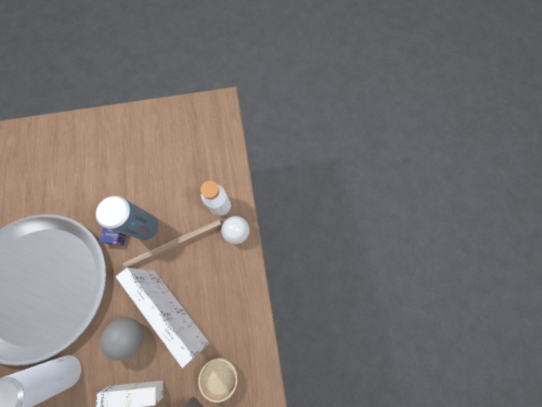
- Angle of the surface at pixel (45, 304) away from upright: 90 deg
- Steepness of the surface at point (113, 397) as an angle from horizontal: 0 deg
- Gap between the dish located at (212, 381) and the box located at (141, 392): 2.7 inches
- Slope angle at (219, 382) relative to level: 0 deg
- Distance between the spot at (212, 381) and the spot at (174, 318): 5.6 inches
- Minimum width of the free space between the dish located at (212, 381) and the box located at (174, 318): 0.9 inches
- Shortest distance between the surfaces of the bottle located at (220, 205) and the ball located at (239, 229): 0.7 inches
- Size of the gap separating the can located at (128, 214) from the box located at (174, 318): 2.4 inches
